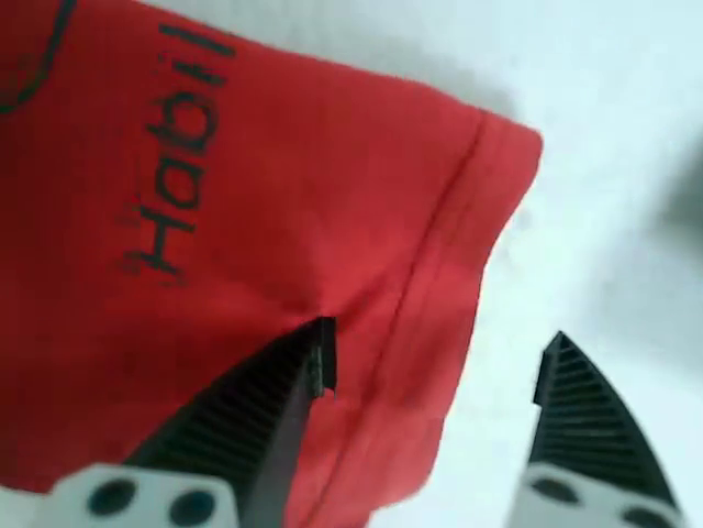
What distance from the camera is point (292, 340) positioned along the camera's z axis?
0.403 ft

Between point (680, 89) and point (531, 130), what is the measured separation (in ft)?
0.13

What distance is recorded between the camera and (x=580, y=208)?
14.2cm

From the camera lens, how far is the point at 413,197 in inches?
5.40

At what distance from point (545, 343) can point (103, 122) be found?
0.14 meters

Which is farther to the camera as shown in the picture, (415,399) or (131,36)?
(415,399)

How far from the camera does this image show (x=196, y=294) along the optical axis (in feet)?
0.46

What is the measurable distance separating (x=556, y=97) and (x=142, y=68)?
0.10 meters

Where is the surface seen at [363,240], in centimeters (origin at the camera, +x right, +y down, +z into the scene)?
(0.0, -0.7, 13.7)

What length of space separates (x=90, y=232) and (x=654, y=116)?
15.2 centimetres

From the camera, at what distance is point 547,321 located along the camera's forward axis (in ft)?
0.52

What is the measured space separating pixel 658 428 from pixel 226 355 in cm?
15.1

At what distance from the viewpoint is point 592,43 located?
124 millimetres

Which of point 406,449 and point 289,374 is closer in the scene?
point 289,374

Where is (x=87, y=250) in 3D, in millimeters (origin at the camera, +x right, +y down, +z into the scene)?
(-74, -4, 135)

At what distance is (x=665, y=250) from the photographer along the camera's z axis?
0.15 m

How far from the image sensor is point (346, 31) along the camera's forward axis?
0.13 m

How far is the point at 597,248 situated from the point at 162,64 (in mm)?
129

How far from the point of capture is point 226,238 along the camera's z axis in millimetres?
136

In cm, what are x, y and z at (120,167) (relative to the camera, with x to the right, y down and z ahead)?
(-6.2, -2.5, 12.8)
